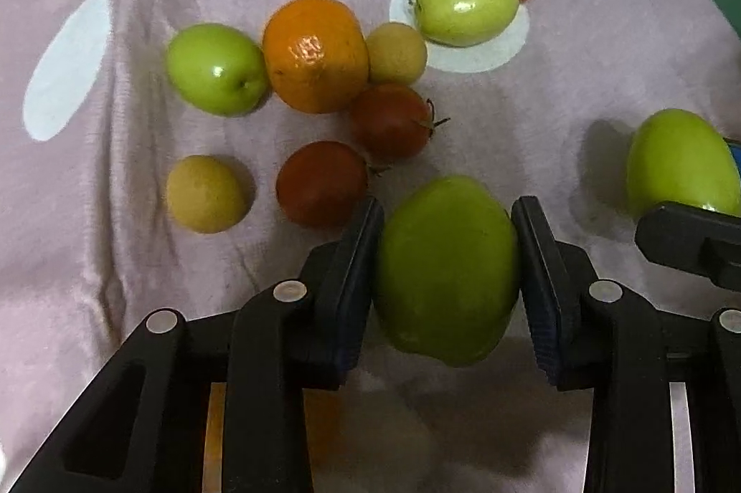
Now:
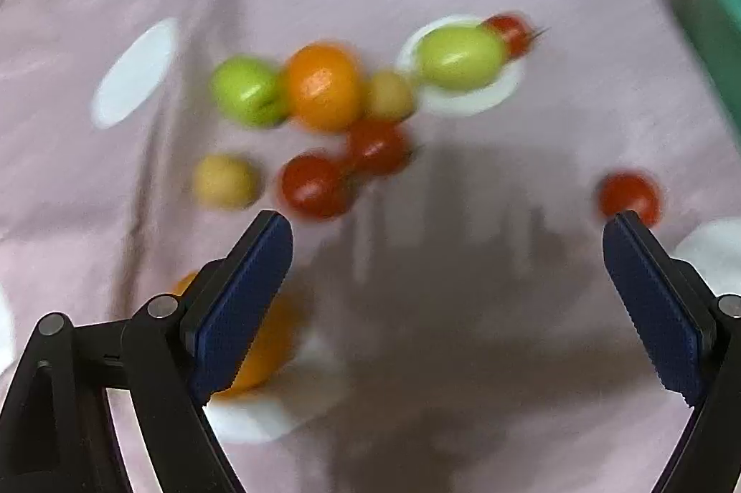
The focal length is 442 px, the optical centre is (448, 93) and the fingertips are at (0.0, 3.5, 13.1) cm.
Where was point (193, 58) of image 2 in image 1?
[138, 35]
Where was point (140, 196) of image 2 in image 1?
[104, 231]
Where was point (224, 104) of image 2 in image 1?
[191, 89]
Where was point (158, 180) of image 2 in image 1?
[123, 205]
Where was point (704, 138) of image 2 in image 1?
out of view
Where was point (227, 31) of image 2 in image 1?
out of view
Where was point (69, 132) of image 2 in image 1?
[1, 154]
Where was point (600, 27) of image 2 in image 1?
out of view
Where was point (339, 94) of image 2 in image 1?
[341, 56]
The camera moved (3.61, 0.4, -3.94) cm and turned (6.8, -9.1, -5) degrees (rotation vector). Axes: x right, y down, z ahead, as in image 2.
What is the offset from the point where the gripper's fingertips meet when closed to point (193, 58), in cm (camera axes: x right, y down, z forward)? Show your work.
Match in image 1: (138, 35)
Lens distortion: too large to triangulate
Estimated depth ≈ 20.2 cm
Right of the camera ≈ -13.3 cm
Down from the camera ≈ -1.8 cm
Offset = (right, down, depth) − fingertips = (-13.3, -1.8, 20.2) − (0.0, 3.5, 13.1) = (-13.3, -5.3, 7.1) cm
Between the fingers? no
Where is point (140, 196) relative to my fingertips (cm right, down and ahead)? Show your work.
Match in image 1: (104, 231)
Lens distortion: significant, but it mostly cancels in the depth
Corrected for the turn = (104, 231) rotated by (-6.8, 9.1, 5) degrees = (183, 247)
Shift in y = 247 − 196 = 51 px
Pixels from centre = 247 − 93 = 154 px
Depth = (focal length × move down − pixels from centre × move ahead) ÷ shift = (442 × 0.4 − 154 × (-3.94)) ÷ 51 = (176.8 − (-606.76)) ÷ 51 = 783.56 ÷ 51 = 15.4 cm
Right of the camera ≈ -13.4 cm
Down from the camera ≈ 4.5 cm
Offset = (right, down, depth) − fingertips = (-13.4, 4.5, 15.4) − (0.0, 3.5, 13.1) = (-13.4, 1.0, 2.3) cm
Between the fingers? no
